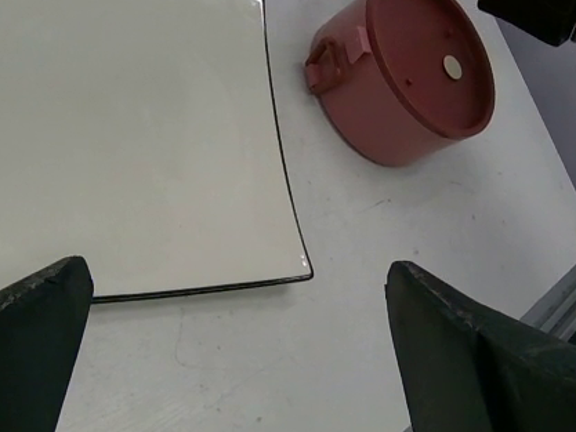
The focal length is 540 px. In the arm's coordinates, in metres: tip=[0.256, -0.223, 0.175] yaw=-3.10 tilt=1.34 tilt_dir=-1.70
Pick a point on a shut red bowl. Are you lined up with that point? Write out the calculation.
Shut red bowl: at (369, 144)
Spot straight below the gripper: (57, 346)
Gap right in the picture: about 0.213 m
Gap up in the picture: about 0.173 m
Picture right, in the arm's axes = (cos(yaw), sin(yaw)) = (cos(-3.10), sin(-3.10)) = (-0.999, -0.042)
Picture up, in the arm's axes = (-sin(yaw), cos(yaw)) = (0.042, -0.999)
Move = gap right * picture right + gap up * picture up = 0.213 * (-0.999, -0.042) + 0.173 * (0.042, -0.999) = (-0.206, -0.182) m
Target = tip + move = (0.256, -0.223) + (-0.206, -0.182) = (0.050, -0.405) m
Length of the move = sqrt((-0.206)^2 + (-0.182)^2) = 0.275 m
Lined up (within 0.02 m)? 0.275 >= 0.02, so no
